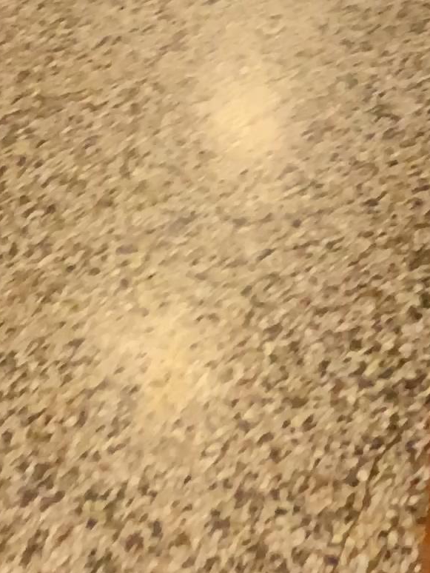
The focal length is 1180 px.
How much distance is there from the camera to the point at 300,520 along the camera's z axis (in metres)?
1.72

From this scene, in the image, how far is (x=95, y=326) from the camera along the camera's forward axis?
6.87 ft

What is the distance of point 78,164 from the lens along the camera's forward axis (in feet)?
8.21

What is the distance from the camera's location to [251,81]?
271 centimetres

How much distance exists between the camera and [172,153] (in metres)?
2.51

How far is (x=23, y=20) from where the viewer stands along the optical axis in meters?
3.07

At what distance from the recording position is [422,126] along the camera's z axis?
250 cm

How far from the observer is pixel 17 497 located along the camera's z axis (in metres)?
1.80

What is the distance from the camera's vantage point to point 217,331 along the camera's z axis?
206cm
